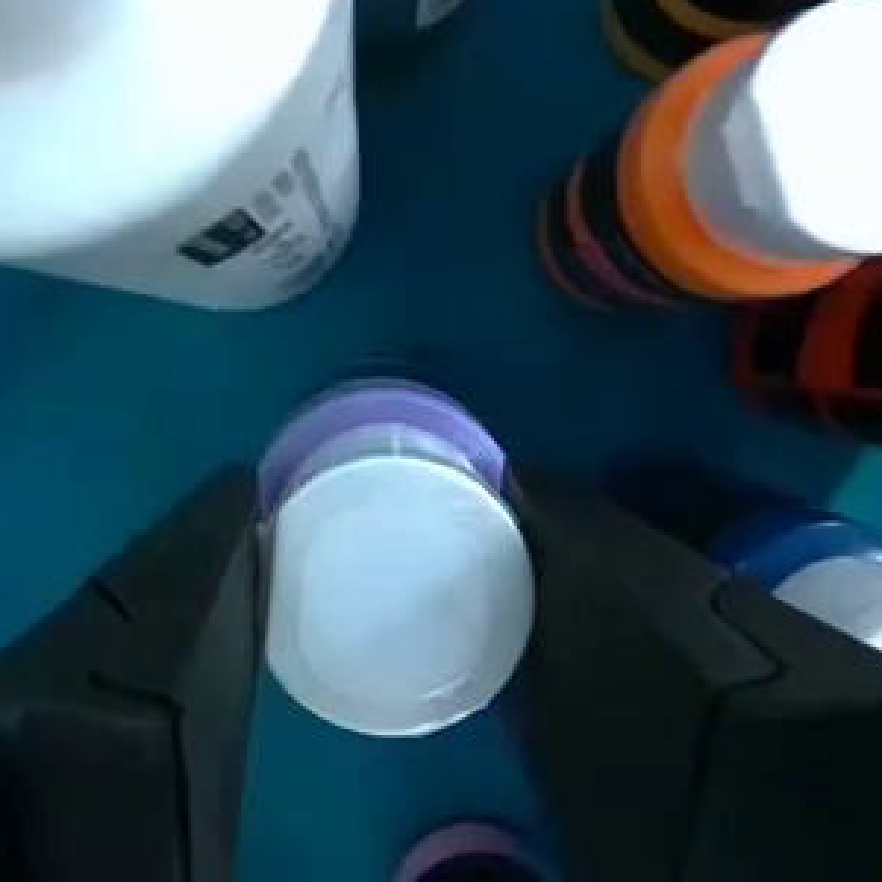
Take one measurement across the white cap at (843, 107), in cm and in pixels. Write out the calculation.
Real size ≈ 2.7 cm
Edge pixels: (834, 0), (856, 255)
Size in the image = √((856 − 834)² + (255 − 0)²) = 256 px
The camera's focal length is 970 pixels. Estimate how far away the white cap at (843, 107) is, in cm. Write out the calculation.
Depth = focal length × real size / size in the image = 970 × 2.7 / 256 = 10.2 cm
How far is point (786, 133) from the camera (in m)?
0.10
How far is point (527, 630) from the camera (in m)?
0.09
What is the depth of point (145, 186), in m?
0.07
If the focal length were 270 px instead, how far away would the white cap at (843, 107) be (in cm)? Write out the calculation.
Depth = focal length × real size / size in the image = 270 × 2.7 / 256 = 2.8 cm
